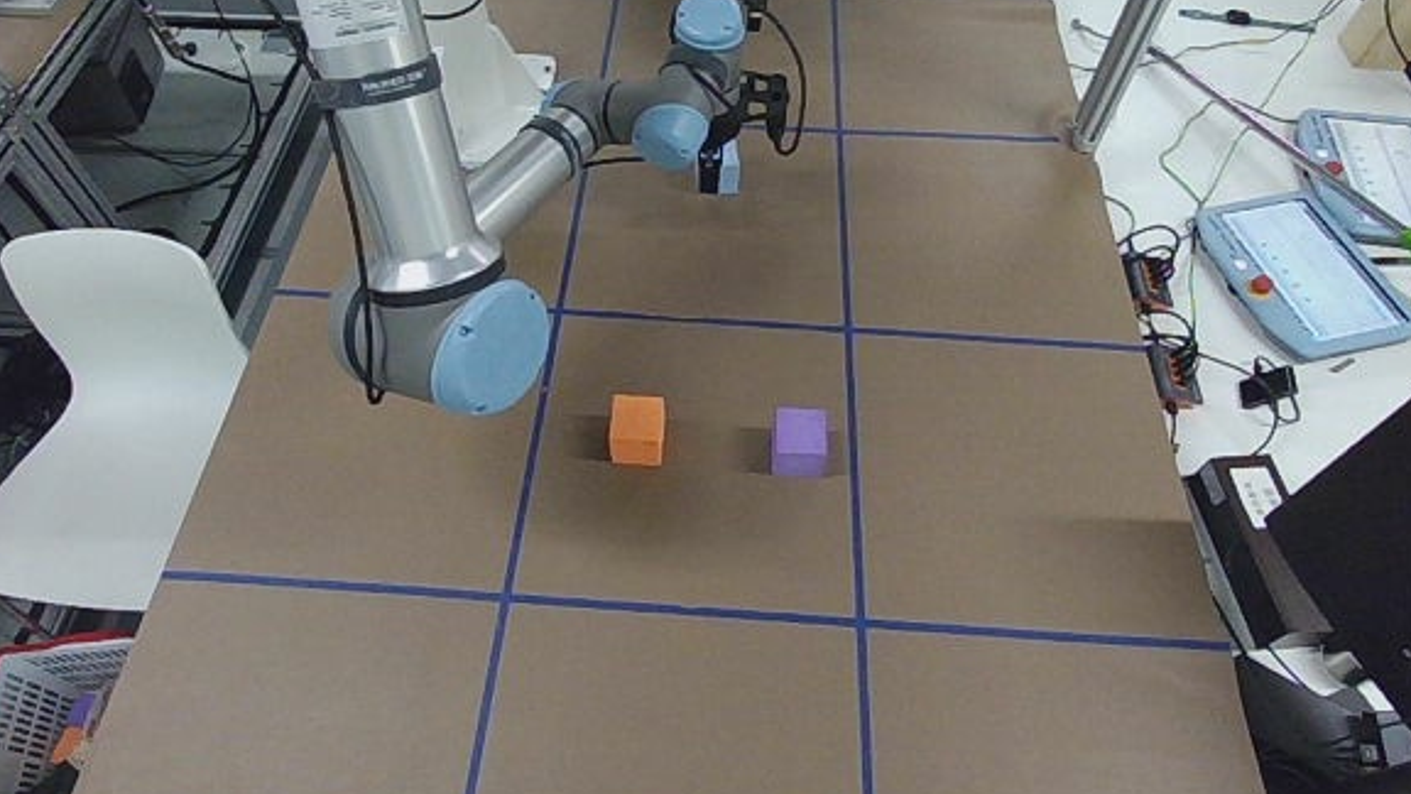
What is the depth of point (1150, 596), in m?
1.018
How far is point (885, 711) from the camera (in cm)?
94.8
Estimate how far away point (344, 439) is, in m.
1.133
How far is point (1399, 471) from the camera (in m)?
0.825
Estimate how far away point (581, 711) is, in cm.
94.8
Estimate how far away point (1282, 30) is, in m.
1.780
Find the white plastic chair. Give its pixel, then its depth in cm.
(145, 329), 153.5 cm
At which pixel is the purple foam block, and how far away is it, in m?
(802, 432), 1.071 m
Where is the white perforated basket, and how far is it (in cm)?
(28, 692), 163.1 cm
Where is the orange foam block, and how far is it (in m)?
(638, 425), 1.071 m
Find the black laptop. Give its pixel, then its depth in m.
(1375, 545), 0.874 m
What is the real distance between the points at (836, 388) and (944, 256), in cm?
28.5
